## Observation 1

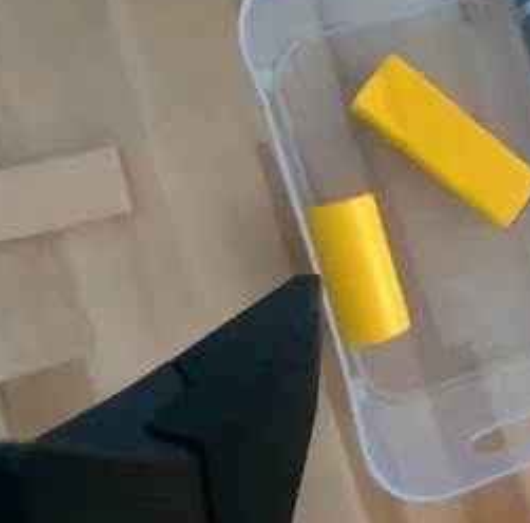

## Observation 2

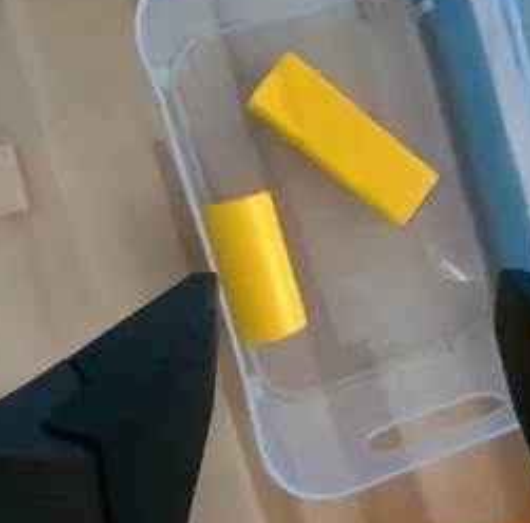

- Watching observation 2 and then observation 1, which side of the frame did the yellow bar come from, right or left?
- Left
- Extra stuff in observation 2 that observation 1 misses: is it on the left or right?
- Right
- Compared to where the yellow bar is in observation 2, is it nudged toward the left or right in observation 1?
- Right
